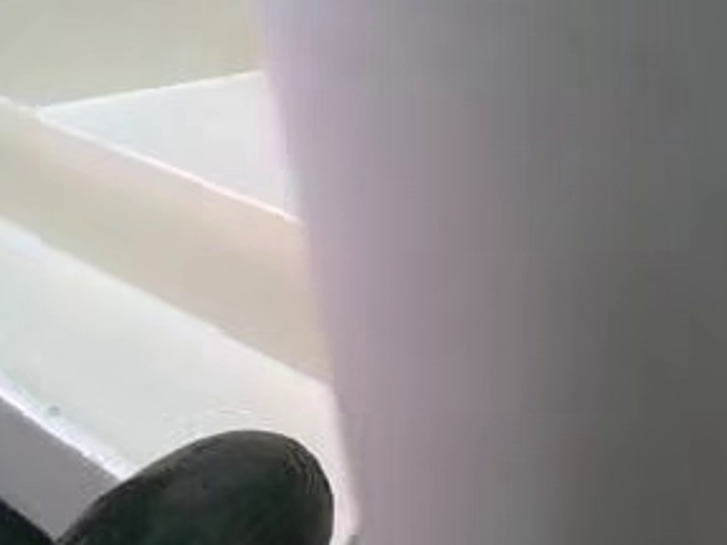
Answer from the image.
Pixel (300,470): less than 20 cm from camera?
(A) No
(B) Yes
(B) Yes
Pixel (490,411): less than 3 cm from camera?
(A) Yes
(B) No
(B) No
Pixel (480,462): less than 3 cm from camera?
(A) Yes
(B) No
(B) No
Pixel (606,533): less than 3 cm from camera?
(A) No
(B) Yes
(A) No
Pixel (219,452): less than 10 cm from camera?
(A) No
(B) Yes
(B) Yes
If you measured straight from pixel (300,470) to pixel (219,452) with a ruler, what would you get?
0.006 m
